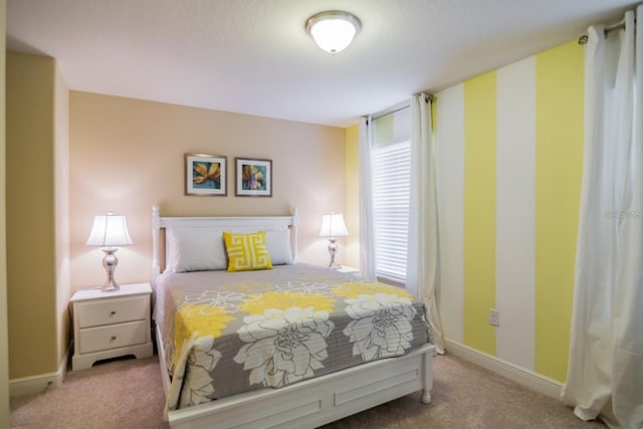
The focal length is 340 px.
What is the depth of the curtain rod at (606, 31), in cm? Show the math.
Opposite edges: (577, 43), (625, 22)
Real size ≈ 30.8 cm
Size in the image = √((625 − 577)² + (43 − 22)²) = 52 px
Distance = focal length × real size ÷ size in the image = 340 × 30.8 ÷ 52 = 201.4 cm
